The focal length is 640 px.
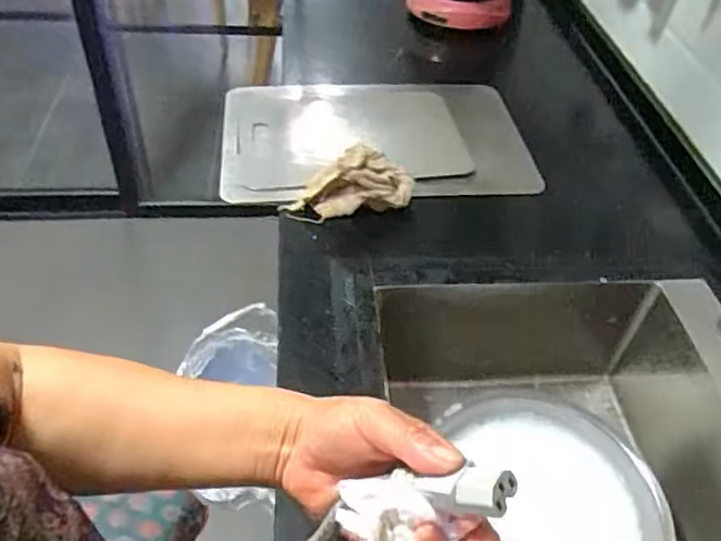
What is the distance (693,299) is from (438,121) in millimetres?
437

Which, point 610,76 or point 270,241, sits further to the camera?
point 270,241

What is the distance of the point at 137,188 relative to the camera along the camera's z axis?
184.8 cm

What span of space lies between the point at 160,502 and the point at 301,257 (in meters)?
0.375

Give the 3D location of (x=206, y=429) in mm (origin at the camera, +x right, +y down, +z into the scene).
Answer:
(-89, 92, 374)

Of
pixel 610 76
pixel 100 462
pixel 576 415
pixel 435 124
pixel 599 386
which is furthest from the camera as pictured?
pixel 610 76

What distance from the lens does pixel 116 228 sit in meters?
1.923

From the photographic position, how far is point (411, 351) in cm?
82.2

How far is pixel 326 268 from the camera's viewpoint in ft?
2.500

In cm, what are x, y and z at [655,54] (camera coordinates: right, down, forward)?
(50.8, -37.1, 110.0)

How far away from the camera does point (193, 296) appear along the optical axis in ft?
6.477

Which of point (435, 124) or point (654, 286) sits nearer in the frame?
point (654, 286)

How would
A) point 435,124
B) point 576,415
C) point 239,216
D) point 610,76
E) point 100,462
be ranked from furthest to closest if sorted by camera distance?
1. point 239,216
2. point 610,76
3. point 435,124
4. point 576,415
5. point 100,462

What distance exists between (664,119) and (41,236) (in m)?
1.729

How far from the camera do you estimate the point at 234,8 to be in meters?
2.247

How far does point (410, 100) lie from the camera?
3.277 ft

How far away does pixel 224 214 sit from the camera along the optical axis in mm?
1846

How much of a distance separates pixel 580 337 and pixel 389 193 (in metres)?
0.304

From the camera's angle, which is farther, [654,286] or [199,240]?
[199,240]

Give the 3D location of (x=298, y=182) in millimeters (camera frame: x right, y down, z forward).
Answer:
(-83, -117, 853)

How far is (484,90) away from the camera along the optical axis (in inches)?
41.28

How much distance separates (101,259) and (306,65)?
2.798 feet

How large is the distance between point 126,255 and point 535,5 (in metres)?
1.346
